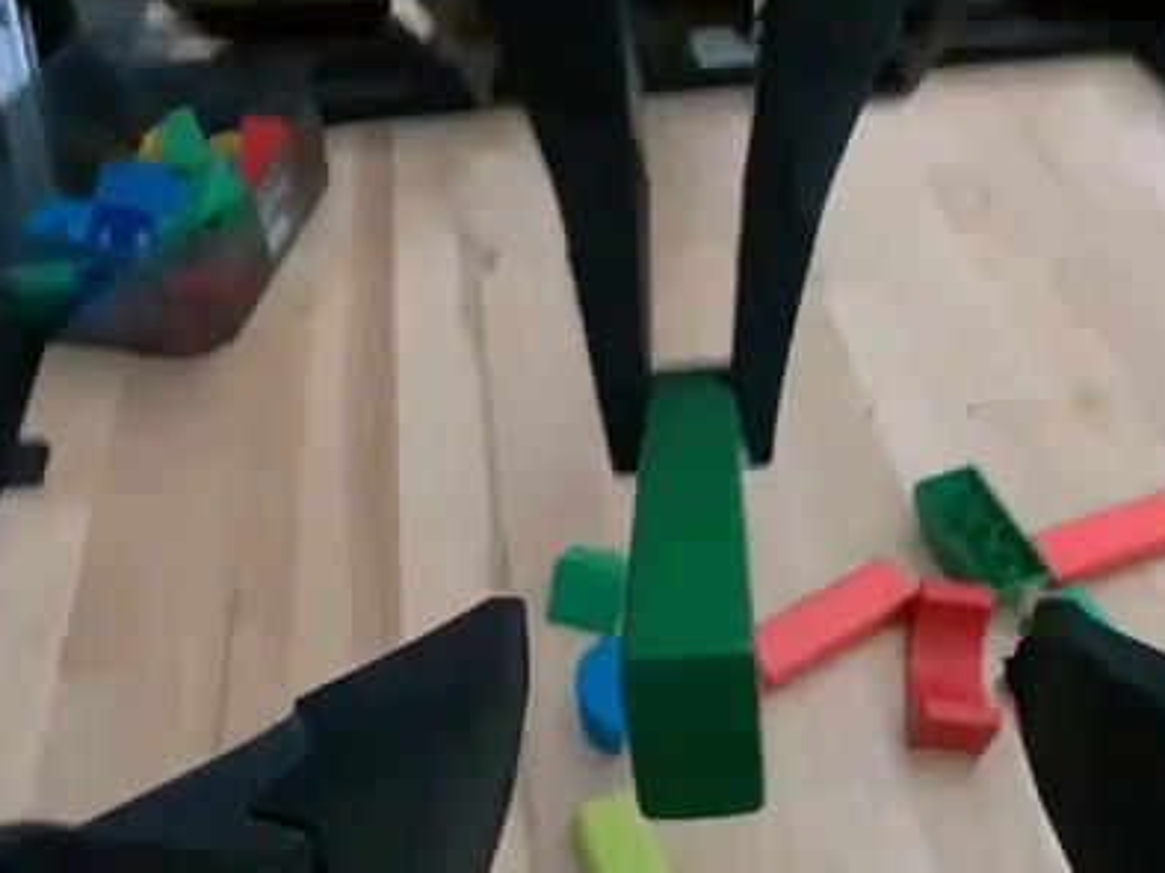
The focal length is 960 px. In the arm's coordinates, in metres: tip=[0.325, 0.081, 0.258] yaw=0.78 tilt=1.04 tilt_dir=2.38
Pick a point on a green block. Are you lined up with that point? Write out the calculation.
Green block: at (693, 693)
Spot straight below the gripper: (782, 629)
Offset right in the image ≈ -0.010 m
Offset up in the image ≈ -0.010 m
Image right, in the arm's axes = (cos(yaw), sin(yaw)) = (cos(0.78), sin(0.78)) = (0.711, 0.703)
Image up, in the arm's axes = (-sin(yaw), cos(yaw)) = (-0.703, 0.711)
Move = offset right · image right + offset up · image up = -0.010 · (0.711, 0.703) + (-0.010) · (-0.703, 0.711) = (0.000, -0.014) m
New position = tip + move = (0.325, 0.081) + (0.000, -0.014) = (0.325, 0.067) m
Length of the move = √(0.000² + (-0.014)²) = 0.014 m
Lined up (within 0.02 m)? 0.014 < 0.02, so yes
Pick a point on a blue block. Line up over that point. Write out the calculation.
Blue block: at (586, 685)
Spot straight below the gripper: (782, 629)
Offset right in the image ≈ -0.062 m
Offset up in the image ≈ 0.112 m, after correcting for the viewing angle (in raw pixels, the point is below the landing spot)
Image right, in the arm's axes = (cos(yaw), sin(yaw)) = (cos(0.78), sin(0.78)) = (0.711, 0.703)
Image up, in the arm's axes = (-sin(yaw), cos(yaw)) = (-0.703, 0.711)
Move = offset right · image right + offset up · image up = -0.062 · (0.711, 0.703) + 0.112 · (-0.703, 0.711) = (-0.123, 0.036) m
New position = tip + move = (0.325, 0.081) + (-0.123, 0.036) = (0.202, 0.117) m
Length of the move = √((-0.123)² + 0.036²) = 0.128 m
Lined up already (within 0.02 m)? 0.128 ≥ 0.02, so no
